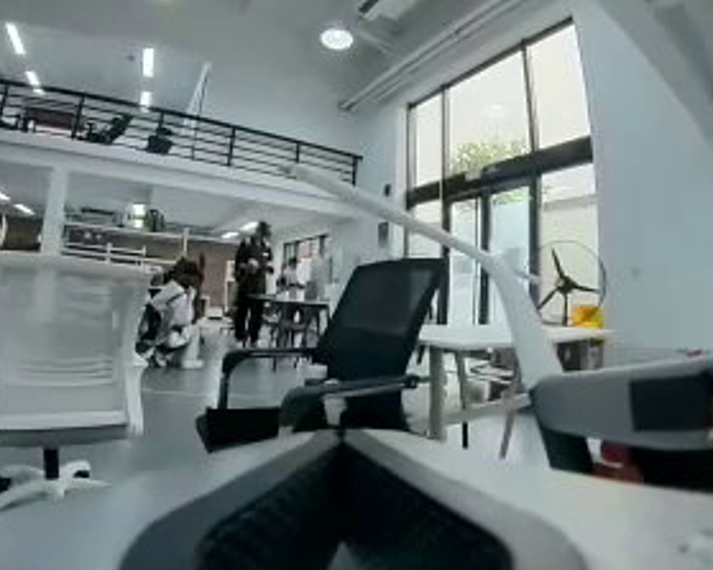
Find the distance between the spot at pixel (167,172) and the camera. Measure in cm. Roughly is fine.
Approximately 486cm
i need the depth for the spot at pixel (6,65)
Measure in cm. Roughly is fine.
Approximately 412cm
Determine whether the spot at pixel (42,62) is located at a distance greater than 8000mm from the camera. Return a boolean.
False
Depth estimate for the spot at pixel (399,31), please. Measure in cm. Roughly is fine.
Approximately 509cm
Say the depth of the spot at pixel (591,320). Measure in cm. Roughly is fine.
Approximately 340cm
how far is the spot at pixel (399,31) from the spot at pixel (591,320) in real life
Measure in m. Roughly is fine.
Approximately 4.74m
